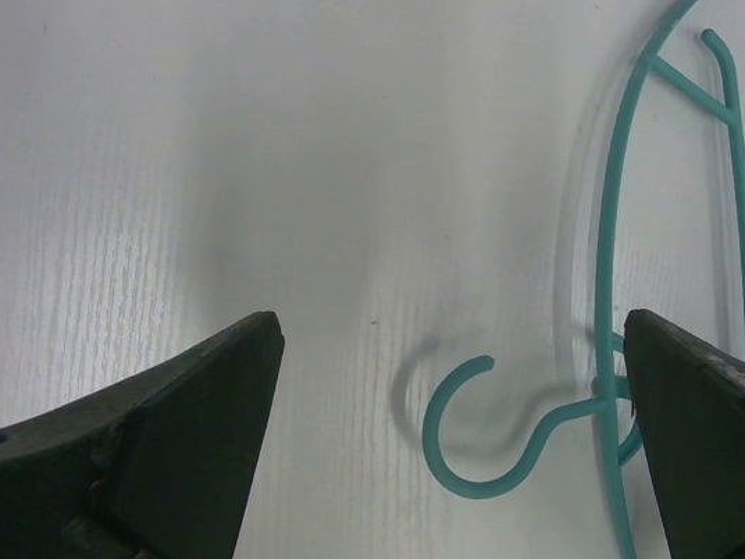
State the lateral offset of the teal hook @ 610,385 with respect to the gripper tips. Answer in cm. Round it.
7 cm to the right, approximately.
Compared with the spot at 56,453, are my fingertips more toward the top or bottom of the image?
The fingertips are nearer the top of the image than the spot at 56,453.
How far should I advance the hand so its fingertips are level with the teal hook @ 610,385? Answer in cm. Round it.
Something like 5 cm.
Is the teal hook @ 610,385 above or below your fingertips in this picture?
In the picture, the teal hook @ 610,385 is below the fingertips.
